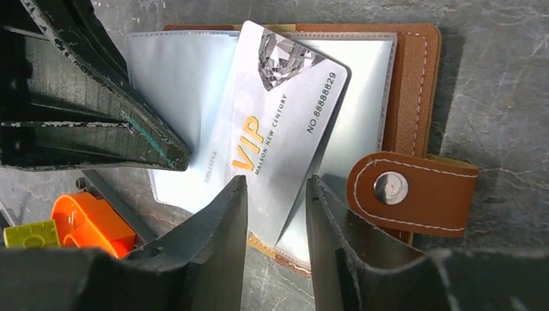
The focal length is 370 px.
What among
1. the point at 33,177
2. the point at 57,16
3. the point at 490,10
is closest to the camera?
the point at 490,10

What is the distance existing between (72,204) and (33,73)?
0.147m

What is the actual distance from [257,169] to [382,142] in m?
0.059

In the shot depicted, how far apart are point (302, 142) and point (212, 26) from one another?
0.088 meters

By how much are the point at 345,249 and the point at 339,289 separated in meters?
0.015

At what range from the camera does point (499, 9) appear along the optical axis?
0.106 meters

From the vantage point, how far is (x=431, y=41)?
0.112 meters

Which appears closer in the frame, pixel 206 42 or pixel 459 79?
pixel 459 79

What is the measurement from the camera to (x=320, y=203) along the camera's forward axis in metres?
0.111

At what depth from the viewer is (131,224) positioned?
0.825ft

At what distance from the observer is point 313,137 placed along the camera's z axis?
0.470ft

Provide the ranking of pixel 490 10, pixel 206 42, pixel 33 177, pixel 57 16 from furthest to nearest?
pixel 33 177
pixel 206 42
pixel 57 16
pixel 490 10

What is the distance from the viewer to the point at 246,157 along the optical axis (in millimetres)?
168

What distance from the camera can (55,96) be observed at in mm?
159

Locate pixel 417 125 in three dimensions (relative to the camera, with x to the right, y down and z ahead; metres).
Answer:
(0.046, -0.010, 0.117)

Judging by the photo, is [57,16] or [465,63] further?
[57,16]

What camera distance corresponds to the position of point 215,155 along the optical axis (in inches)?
7.10

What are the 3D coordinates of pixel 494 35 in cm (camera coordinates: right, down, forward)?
(6.6, -3.6, 10.8)

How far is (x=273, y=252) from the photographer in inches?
6.68

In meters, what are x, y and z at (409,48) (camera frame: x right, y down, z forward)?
(0.043, -0.034, 0.117)

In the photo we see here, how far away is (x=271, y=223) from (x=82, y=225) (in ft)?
0.526

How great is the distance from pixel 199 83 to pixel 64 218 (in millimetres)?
183
